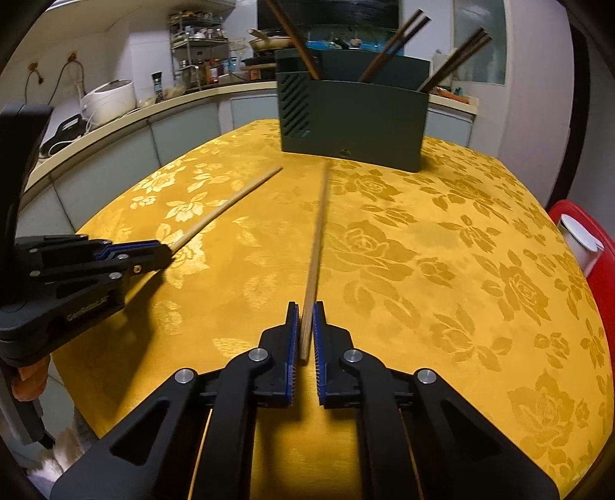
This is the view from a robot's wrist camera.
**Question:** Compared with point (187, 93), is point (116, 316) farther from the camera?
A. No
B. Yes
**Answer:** A. No

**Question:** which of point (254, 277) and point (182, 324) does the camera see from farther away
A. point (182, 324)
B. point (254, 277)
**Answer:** B. point (254, 277)

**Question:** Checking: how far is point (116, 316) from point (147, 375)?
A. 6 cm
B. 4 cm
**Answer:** A. 6 cm

